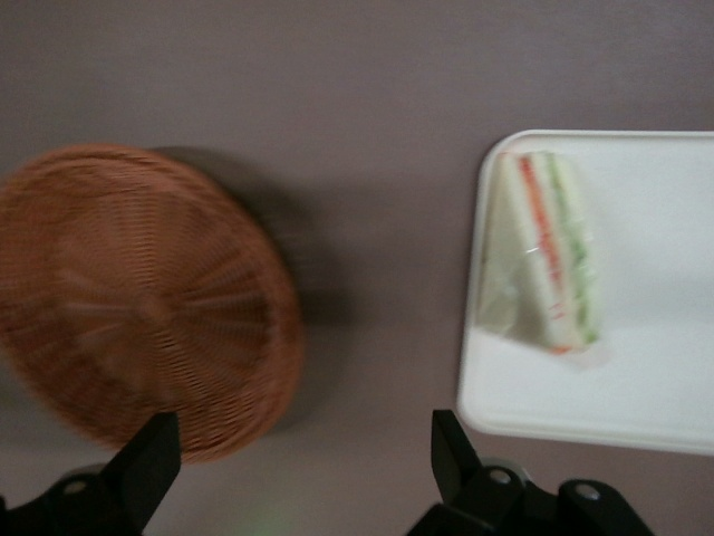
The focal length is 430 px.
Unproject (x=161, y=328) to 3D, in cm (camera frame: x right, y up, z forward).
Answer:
(-19.0, -5.3, 41.1)

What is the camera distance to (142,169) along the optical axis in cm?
31.5

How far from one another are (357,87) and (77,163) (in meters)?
0.218

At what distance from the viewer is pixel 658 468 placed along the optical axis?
396 mm

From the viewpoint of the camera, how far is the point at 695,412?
37.1cm

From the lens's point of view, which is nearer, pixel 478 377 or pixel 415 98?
pixel 415 98

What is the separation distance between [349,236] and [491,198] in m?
0.118

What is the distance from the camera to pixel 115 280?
40.2cm

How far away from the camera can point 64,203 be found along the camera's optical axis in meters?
0.367

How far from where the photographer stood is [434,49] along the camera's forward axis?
0.310m

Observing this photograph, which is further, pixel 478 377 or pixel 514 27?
pixel 478 377

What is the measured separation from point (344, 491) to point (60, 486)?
411mm

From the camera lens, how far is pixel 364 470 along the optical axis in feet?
1.470

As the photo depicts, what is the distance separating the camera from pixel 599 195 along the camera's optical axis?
32.5 cm

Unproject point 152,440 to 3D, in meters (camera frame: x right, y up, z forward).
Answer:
(-0.060, -0.048, 0.124)

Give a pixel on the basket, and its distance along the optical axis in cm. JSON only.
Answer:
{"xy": [133, 296], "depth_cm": 40.5}

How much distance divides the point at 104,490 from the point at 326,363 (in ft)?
1.033

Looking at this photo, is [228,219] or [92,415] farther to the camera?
[92,415]
